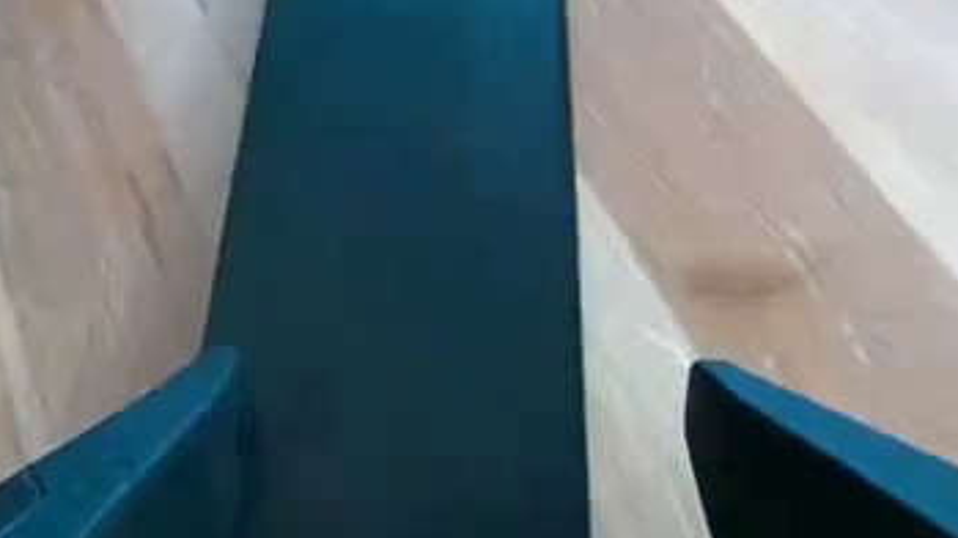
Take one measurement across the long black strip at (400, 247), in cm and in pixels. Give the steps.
Physical span: about 4.7 cm
Opposite edges: (223, 247), (575, 247)
Span in pixels = 575 - 223 = 352 px
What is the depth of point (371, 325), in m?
0.113
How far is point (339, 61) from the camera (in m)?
0.135
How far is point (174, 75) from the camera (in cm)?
14.4
